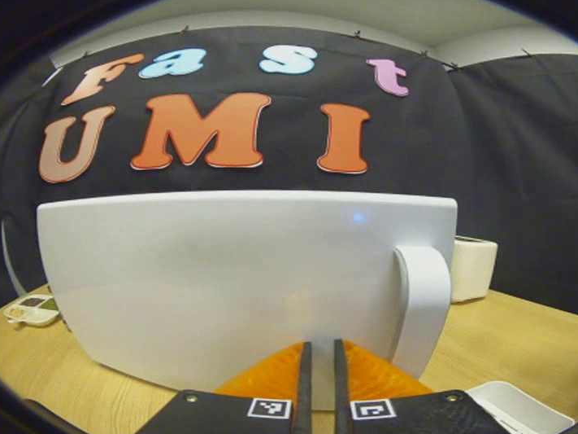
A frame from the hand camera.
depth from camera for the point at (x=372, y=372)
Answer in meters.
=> Roughly 0.096 meters from the viewpoint.
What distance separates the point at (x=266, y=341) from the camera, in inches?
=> About 5.7 inches from the camera.
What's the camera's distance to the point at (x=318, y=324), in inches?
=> 5.5 inches or so.
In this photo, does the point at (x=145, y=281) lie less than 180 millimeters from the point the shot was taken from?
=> yes
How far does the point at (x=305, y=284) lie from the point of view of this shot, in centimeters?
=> It's roughly 13.7 centimeters from the lens.
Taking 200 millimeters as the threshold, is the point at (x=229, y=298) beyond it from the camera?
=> no
